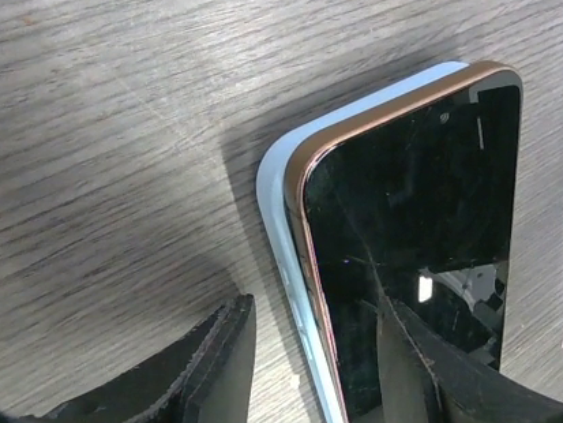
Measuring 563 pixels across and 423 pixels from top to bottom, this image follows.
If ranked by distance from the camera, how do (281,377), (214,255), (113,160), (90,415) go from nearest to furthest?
(90,415) < (113,160) < (214,255) < (281,377)

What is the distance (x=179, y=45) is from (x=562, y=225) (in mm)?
195

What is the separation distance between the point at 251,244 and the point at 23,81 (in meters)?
0.067

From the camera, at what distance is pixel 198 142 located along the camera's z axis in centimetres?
13.0

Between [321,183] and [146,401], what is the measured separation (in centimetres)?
6.7

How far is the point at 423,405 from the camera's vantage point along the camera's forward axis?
7.7 centimetres

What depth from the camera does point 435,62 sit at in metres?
0.161

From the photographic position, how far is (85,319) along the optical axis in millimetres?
129

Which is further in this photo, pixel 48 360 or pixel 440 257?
pixel 440 257

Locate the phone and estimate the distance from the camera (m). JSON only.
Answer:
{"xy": [420, 212], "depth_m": 0.147}

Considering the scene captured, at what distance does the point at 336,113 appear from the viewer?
13.6cm

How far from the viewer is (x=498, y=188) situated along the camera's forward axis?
0.160m

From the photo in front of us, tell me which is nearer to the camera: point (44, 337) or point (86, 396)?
point (86, 396)

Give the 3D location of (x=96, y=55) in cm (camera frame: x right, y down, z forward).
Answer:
(-3.7, -3.1, 11.2)

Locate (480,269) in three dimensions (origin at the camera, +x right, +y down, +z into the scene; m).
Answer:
(0.065, 0.019, 0.170)

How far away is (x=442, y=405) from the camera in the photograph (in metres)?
0.072

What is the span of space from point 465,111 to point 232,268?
76 mm

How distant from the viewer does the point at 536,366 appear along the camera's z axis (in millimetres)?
272
